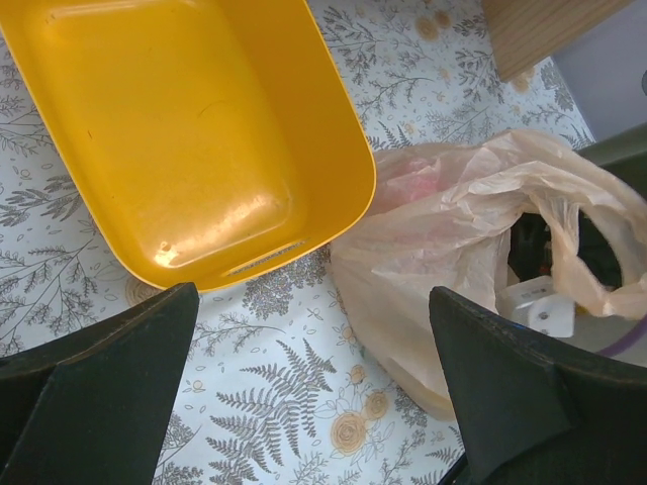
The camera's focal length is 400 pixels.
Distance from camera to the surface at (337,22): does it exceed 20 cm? Yes.
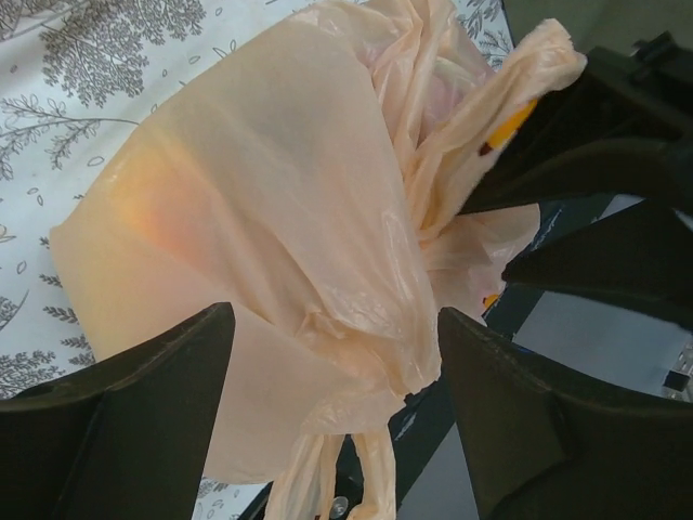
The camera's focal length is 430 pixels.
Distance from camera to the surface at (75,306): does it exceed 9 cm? Yes.
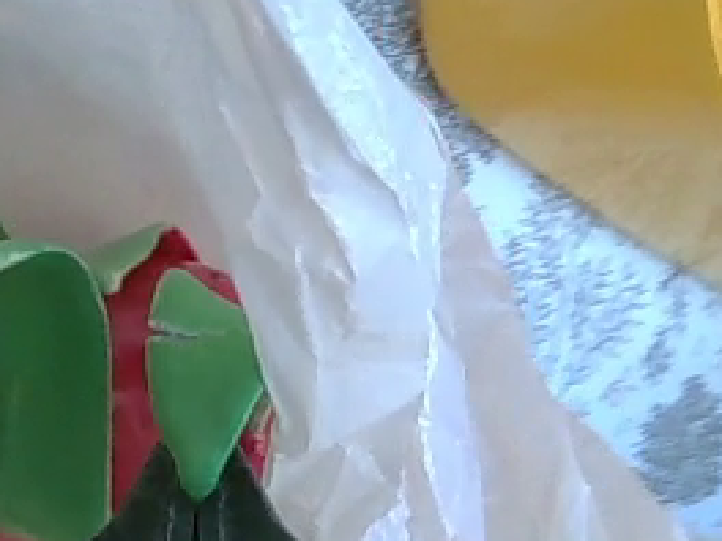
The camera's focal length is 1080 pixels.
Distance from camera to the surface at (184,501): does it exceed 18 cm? No.
